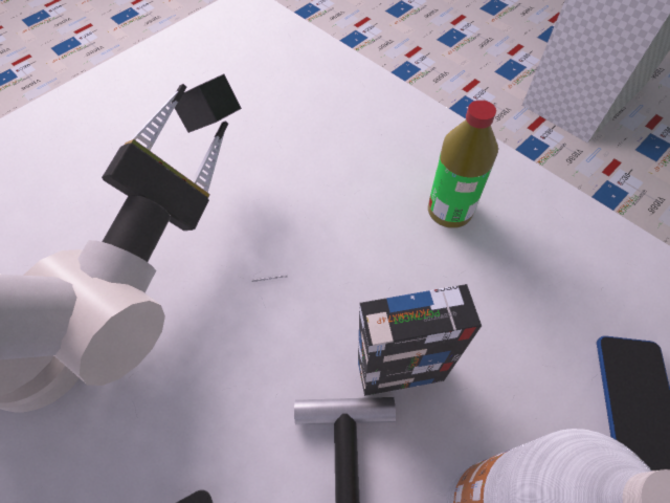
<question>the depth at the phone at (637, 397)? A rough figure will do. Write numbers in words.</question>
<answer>Fifty centimetres.</answer>
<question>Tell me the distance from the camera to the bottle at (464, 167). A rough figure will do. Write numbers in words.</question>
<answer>Fifty-three centimetres.</answer>
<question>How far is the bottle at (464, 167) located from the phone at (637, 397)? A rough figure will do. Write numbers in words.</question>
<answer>Thirty-two centimetres.</answer>
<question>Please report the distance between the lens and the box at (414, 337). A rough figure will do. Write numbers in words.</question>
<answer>Thirty-seven centimetres.</answer>
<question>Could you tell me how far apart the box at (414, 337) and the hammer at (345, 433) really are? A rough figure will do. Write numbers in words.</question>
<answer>Seventeen centimetres.</answer>
